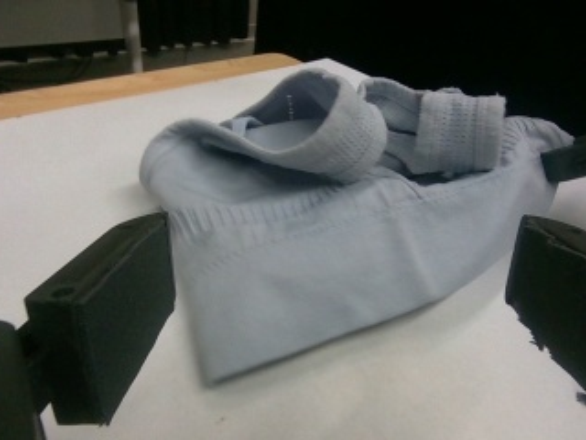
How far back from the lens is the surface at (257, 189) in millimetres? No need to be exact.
About 247 millimetres.
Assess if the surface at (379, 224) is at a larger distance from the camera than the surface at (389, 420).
Yes.
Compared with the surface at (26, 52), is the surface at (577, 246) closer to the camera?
Yes.
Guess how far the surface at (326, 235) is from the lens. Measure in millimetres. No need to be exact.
About 226 millimetres.
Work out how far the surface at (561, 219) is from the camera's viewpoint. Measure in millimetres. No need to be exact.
About 331 millimetres.
